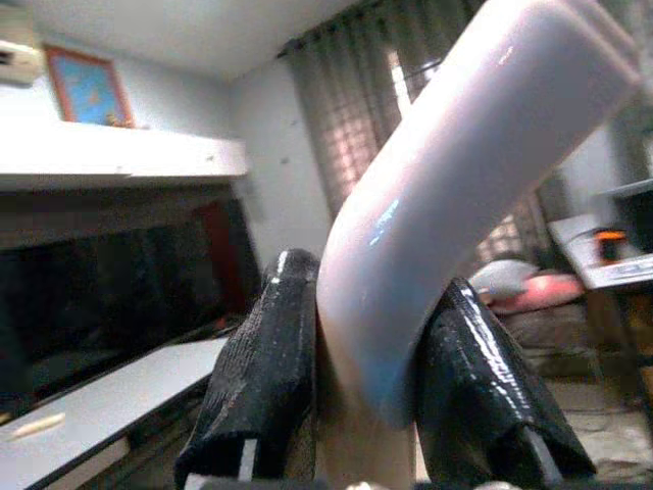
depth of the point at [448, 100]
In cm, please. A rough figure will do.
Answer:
6 cm
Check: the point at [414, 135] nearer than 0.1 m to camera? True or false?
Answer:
True
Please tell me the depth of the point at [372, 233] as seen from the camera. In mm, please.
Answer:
65 mm
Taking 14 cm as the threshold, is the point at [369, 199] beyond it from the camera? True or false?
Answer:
False
